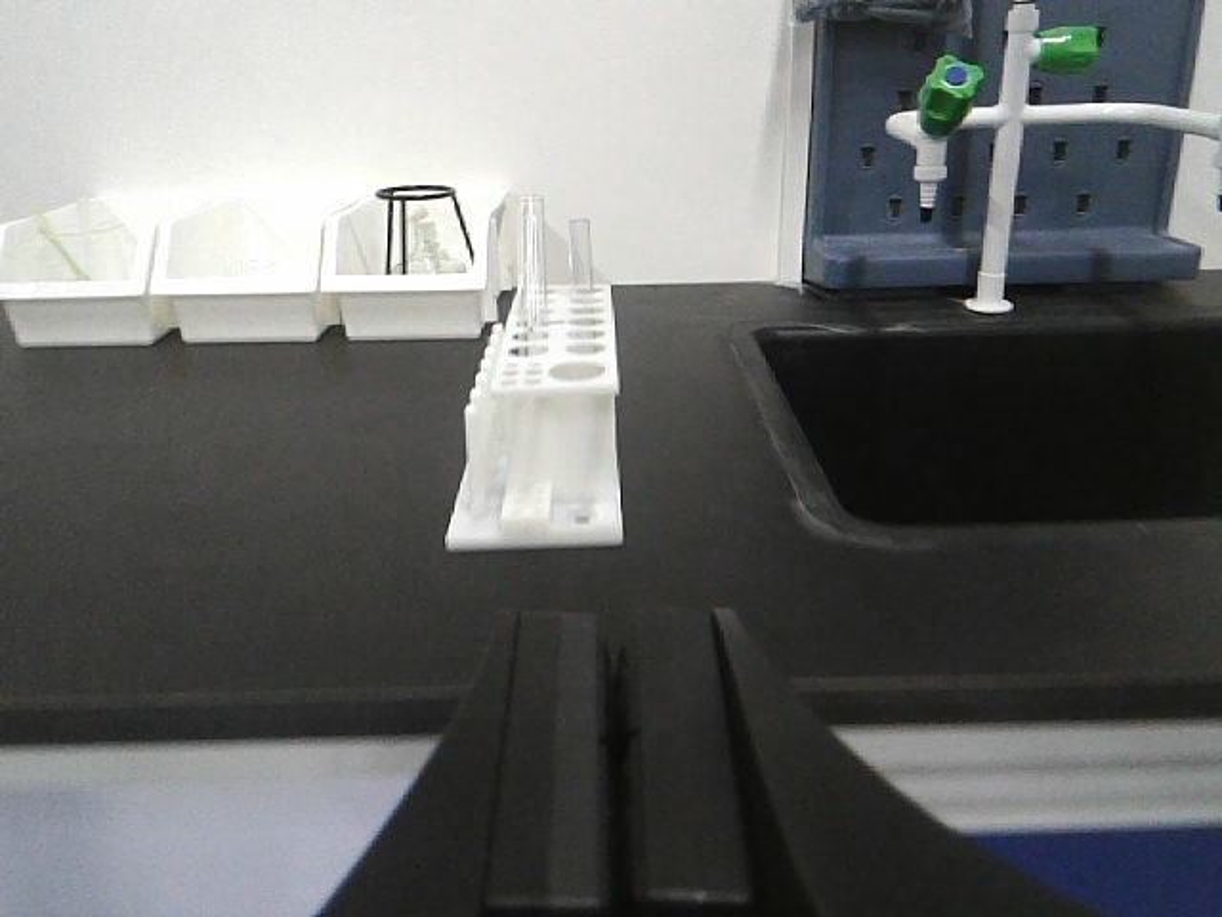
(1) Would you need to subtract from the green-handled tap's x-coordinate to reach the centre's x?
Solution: Yes.
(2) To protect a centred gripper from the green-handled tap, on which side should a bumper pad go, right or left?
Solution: Right.
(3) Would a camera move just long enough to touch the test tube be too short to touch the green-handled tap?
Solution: No.
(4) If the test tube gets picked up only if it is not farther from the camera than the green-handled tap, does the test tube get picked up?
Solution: No.
